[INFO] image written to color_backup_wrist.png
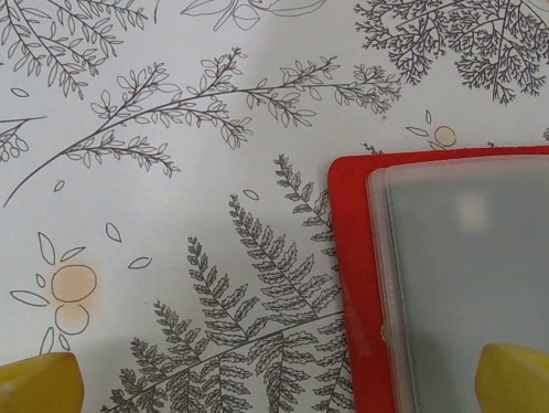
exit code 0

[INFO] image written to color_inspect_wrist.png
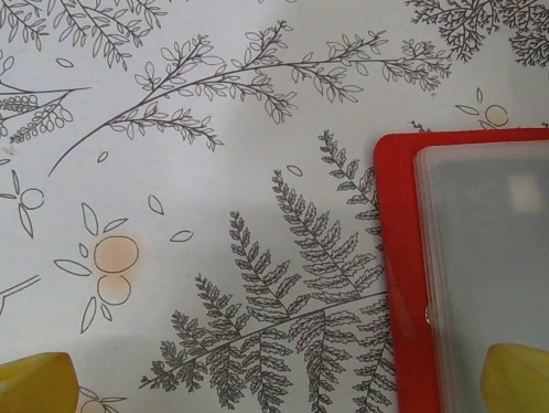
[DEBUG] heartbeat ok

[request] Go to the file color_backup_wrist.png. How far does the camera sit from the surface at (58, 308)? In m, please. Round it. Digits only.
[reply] 0.12
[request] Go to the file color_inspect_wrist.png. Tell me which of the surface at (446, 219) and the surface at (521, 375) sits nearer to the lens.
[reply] surface at (521, 375)
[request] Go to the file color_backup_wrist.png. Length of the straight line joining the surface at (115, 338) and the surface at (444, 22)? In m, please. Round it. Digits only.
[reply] 0.15
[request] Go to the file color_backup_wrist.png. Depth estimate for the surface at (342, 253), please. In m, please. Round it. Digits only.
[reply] 0.13
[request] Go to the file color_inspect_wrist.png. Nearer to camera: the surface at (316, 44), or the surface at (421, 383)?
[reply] surface at (421, 383)
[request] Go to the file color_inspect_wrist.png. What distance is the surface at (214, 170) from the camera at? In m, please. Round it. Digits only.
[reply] 0.13
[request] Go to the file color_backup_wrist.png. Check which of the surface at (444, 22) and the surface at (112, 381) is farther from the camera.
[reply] surface at (444, 22)
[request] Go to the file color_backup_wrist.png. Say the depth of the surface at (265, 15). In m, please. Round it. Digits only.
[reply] 0.15
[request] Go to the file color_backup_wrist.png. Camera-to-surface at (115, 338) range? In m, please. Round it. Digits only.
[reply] 0.12
